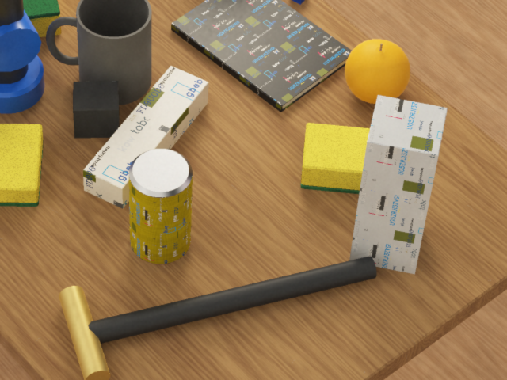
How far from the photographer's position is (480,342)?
255.9 cm

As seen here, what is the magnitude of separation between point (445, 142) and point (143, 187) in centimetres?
40.4

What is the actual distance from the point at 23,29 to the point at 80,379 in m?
0.40

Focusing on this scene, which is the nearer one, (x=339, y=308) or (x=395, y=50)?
(x=339, y=308)

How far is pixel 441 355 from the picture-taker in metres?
2.54

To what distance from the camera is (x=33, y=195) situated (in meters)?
1.84

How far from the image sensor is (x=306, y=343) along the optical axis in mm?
1760

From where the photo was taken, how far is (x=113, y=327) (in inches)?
68.21

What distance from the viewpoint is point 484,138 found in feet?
6.41

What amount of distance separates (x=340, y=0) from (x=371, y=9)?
58mm

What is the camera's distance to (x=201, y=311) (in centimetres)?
175.4

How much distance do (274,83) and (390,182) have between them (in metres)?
0.31

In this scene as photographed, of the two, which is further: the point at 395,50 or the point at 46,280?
the point at 395,50

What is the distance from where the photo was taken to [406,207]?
5.710 ft

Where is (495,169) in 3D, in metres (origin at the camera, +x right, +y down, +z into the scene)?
(0.276, -0.024, 1.925)

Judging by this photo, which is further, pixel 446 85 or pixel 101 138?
pixel 446 85

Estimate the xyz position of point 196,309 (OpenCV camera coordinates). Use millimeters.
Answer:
(-59, 125, 1753)
